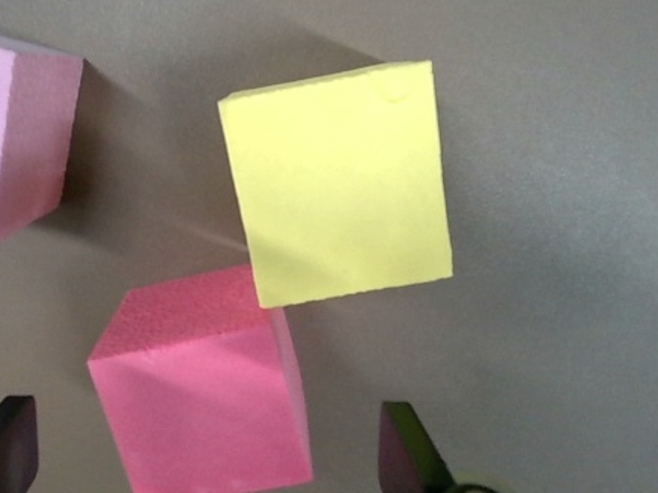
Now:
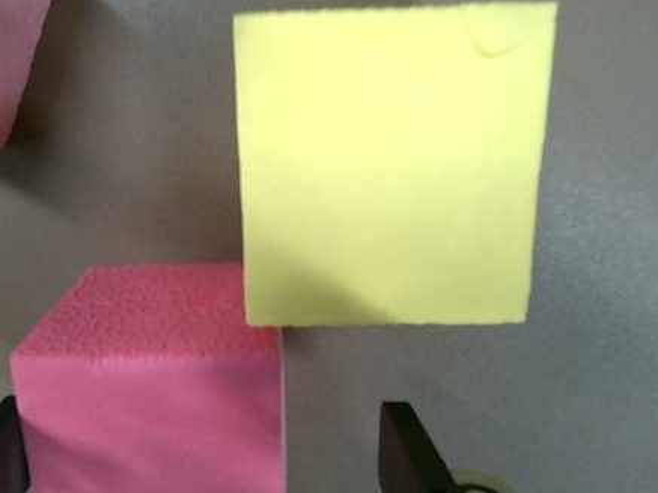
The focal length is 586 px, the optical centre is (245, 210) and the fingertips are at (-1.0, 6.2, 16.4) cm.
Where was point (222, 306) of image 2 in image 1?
[229, 299]
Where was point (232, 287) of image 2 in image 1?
[237, 284]
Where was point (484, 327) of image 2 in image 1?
[428, 284]
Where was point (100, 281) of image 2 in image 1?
[138, 299]
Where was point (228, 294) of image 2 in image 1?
[233, 290]
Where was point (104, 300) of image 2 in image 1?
[144, 312]
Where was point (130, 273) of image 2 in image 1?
[159, 289]
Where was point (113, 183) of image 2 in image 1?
[145, 220]
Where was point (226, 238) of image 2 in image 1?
[237, 247]
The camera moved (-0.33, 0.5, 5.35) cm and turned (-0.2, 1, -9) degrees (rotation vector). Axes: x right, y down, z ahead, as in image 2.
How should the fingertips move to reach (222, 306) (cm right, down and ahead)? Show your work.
Same point in image 1: (229, 299)
Lens distortion: too large to triangulate
Depth by eye ≈ 15.4 cm
Right of the camera = (x − centre x) × depth ÷ focal length = (222 − 245) × 15.4 ÷ 586 = -0.6 cm
Down from the camera = (y − centre y) × depth ÷ focal length = (306 − 210) × 15.4 ÷ 586 = 2.5 cm
From the fingertips = (right, down, depth) − fingertips = (-0.6, 2.5, 15.4) − (-1.0, 6.2, 16.4) = (0.4, -3.7, -1.0) cm
Between the fingers? no
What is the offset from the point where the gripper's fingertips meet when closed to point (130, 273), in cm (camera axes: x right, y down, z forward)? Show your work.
Same point in image 1: (159, 289)
Lens distortion: small
With the camera's turn undone = (159, 289) rotated by (0.2, -1, 9) degrees = (137, 272)
Disparity in x = 137 − 130 = 7 px, too small to triangulate
Depth by eye ≈ 18.1 cm
Right of the camera = (x − centre x) × depth ÷ focal length = (130 − 245) × 18.1 ÷ 586 = -3.6 cm
Down from the camera = (y − centre y) × depth ÷ focal length = (273 − 210) × 18.1 ÷ 586 = 1.9 cm
From the fingertips = (right, down, depth) − fingertips = (-3.6, 1.9, 18.1) − (-1.0, 6.2, 16.4) = (-2.6, -4.3, 1.7) cm
Between the fingers? no
